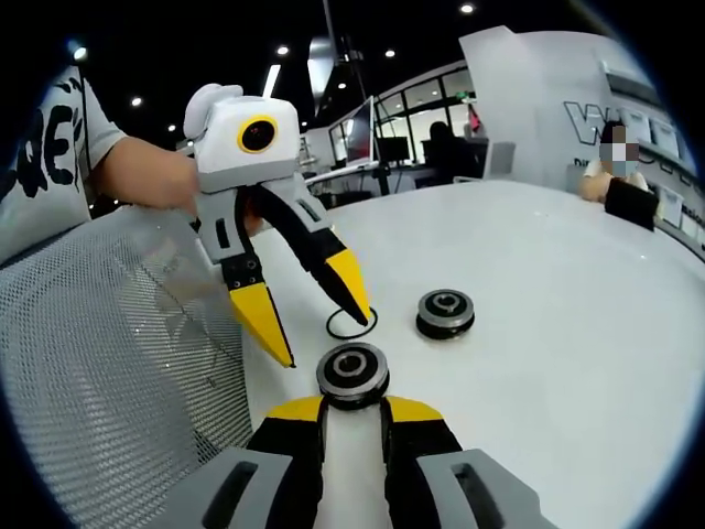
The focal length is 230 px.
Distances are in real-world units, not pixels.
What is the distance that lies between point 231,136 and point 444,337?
7.73 inches

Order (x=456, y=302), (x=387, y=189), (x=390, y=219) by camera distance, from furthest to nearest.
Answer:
(x=387, y=189)
(x=390, y=219)
(x=456, y=302)

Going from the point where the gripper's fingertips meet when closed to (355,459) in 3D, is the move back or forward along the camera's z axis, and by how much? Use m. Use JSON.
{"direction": "back", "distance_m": 0.033}

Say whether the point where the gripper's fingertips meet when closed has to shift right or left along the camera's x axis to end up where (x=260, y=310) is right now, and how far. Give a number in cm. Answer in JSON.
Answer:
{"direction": "left", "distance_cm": 5.5}

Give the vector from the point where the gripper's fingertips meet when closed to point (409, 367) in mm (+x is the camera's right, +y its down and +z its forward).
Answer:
(31, -6, 16)

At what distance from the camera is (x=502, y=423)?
89mm

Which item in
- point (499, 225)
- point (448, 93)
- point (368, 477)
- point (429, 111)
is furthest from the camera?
point (429, 111)

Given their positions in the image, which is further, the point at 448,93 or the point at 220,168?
the point at 448,93

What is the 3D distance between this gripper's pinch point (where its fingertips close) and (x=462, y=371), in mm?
64

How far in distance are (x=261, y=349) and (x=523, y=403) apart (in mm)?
195

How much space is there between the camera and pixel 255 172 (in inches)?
5.62

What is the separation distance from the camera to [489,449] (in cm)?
7.9

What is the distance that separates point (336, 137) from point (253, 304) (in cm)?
541.4

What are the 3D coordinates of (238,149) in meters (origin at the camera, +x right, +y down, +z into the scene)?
(-0.076, -0.086, 0.121)

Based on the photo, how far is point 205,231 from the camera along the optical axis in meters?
0.123

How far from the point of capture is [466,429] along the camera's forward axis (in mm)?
94

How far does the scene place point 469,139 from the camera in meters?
1.839

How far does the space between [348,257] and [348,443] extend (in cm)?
11.4

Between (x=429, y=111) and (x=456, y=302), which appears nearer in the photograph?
(x=456, y=302)

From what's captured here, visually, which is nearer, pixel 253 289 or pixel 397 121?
pixel 253 289

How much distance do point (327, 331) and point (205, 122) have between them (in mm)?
189

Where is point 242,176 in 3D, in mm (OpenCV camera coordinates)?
(-79, -74, 140)

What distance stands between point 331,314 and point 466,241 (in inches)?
8.73

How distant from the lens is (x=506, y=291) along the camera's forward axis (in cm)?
18.9

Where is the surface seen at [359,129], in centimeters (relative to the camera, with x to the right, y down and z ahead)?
(1.8, -57.5, 74.9)

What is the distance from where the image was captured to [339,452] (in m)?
0.097

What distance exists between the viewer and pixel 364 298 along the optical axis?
148 millimetres
